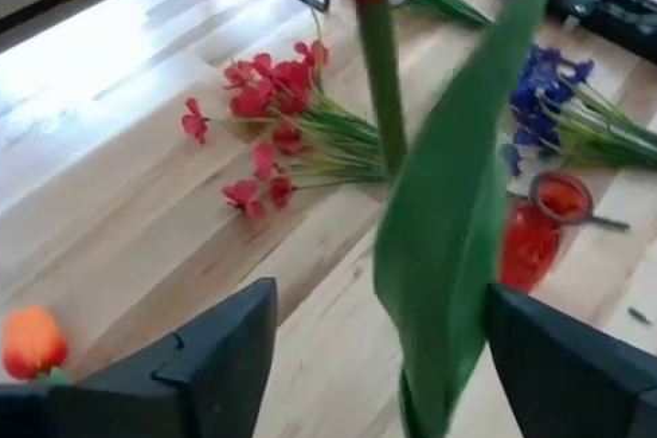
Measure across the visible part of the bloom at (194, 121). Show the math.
Physical span ≈ 3.3 cm
Endpoints: (194, 98), (194, 139)
Apparent span = 139 - 98 = 41 px
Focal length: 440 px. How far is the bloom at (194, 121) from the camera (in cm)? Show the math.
Depth = focal length * physical span / apparent span = 440 * 3.3 / 41 = 35.4 cm
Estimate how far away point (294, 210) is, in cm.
35.1
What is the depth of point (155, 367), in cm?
6.2
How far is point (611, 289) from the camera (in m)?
0.337
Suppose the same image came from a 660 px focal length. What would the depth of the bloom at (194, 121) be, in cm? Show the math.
Depth = focal length * physical span / apparent span = 660 * 3.3 / 41 = 53.1 cm
